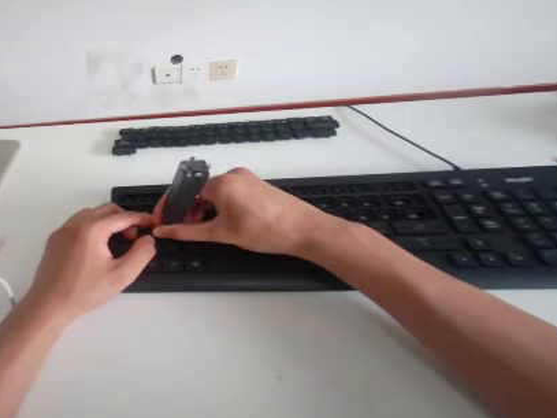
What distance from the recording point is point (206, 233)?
0.36 m

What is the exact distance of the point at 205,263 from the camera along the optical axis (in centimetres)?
39.0

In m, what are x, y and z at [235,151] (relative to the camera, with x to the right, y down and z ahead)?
(-0.045, -0.086, 0.509)

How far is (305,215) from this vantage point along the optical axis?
0.36 meters

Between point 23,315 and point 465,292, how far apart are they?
30.5 cm

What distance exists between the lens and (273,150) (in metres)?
0.52

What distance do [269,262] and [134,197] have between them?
6.01 inches

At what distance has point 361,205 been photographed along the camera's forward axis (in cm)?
46.5

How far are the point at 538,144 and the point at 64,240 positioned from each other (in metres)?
0.51

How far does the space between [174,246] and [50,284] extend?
117mm

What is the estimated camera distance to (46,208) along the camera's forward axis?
16.78 inches

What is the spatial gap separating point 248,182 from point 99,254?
14.3cm

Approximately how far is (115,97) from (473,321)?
1335mm

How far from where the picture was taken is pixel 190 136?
521mm

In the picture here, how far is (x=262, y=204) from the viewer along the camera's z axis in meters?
0.34

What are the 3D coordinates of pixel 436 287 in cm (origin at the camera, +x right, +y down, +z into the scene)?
(9.2, 6.4, 34.5)

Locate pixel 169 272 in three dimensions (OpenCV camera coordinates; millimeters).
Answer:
(-91, 75, 380)

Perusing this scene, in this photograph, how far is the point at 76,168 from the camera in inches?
18.50
